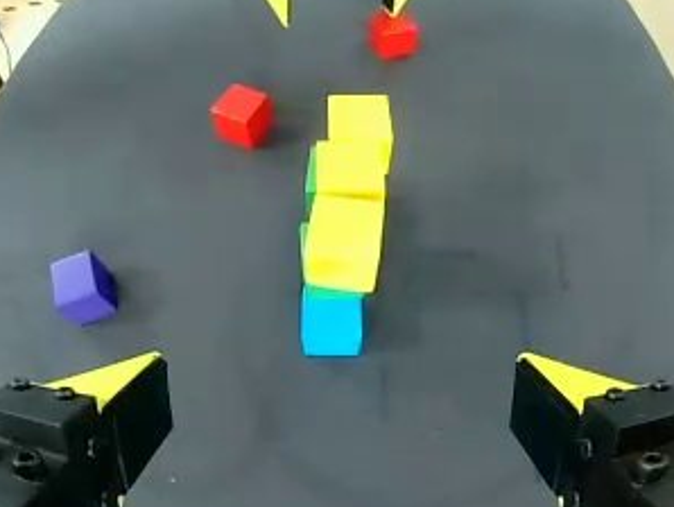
- What distance is there between the purple cube near (84, 295) and the red cube near (245, 109)?
- Approximately 0.160 m.
- How wide do my fingers need to spread to hold the yellow cube near (347, 227)?
- Approximately 0.030 m.
- To pick up the red cube near (245, 109), how wide is it across?
- Approximately 0.043 m.
